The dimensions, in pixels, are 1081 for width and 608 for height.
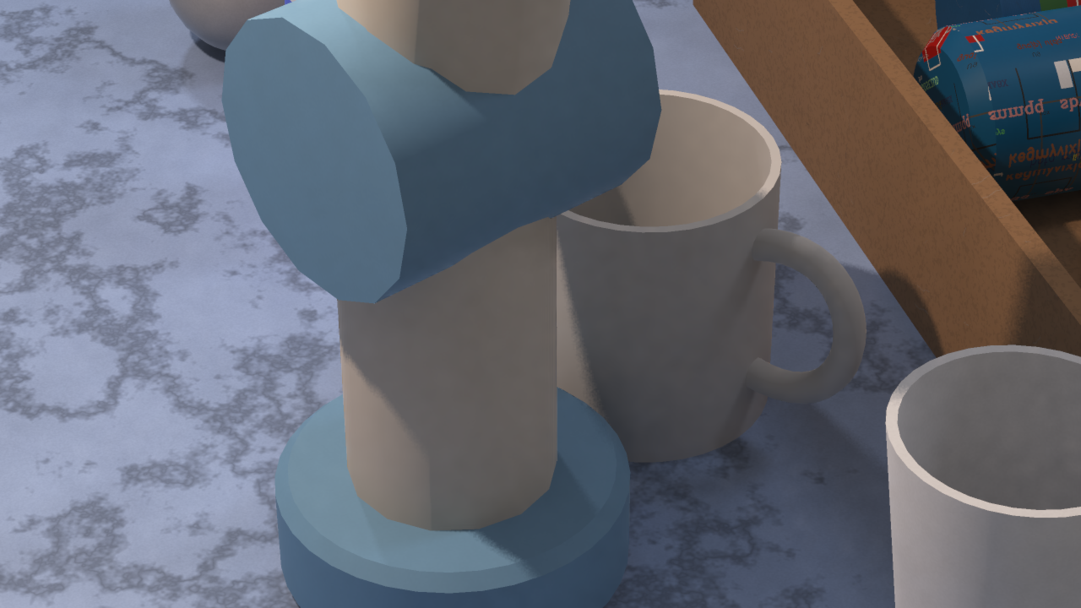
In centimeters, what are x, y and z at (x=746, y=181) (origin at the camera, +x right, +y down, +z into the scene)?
(6.5, -3.8, 84.0)

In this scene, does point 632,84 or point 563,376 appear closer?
point 632,84

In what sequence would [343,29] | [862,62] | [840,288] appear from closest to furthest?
[343,29], [840,288], [862,62]

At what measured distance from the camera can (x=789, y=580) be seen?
78.4 cm

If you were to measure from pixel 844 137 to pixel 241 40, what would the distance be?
0.983 ft

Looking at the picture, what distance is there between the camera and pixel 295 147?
2.245 ft

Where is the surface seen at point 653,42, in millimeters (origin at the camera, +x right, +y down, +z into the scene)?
(44, -102, 1041)

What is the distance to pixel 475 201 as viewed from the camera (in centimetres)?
66.9

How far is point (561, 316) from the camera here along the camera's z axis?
809 millimetres

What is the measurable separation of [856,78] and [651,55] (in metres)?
0.221

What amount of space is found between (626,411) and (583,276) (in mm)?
49

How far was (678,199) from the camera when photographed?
864 mm

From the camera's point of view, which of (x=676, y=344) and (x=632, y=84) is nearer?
(x=632, y=84)

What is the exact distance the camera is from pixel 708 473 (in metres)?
0.825

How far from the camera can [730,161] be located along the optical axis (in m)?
0.844

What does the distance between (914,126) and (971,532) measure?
0.732 ft

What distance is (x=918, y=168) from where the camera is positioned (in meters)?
0.860

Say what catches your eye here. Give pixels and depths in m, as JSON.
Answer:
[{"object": "mug", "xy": [691, 290], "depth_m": 0.794}]
